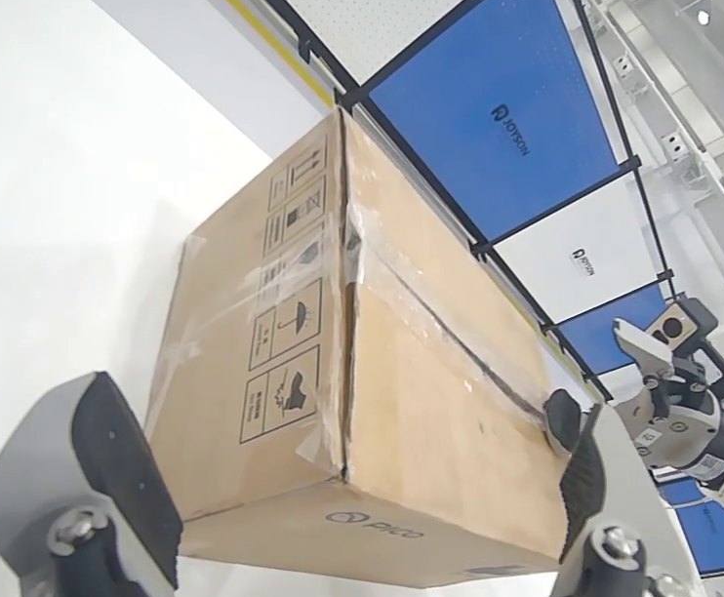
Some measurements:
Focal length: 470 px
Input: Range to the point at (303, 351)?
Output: 20.4 centimetres
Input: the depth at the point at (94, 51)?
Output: 39.8 centimetres
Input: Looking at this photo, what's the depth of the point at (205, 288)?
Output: 31.0 centimetres
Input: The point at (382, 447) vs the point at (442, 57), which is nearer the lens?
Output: the point at (382, 447)
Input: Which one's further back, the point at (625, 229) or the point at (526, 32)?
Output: the point at (625, 229)
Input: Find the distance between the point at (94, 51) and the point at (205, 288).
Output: 23.8 centimetres
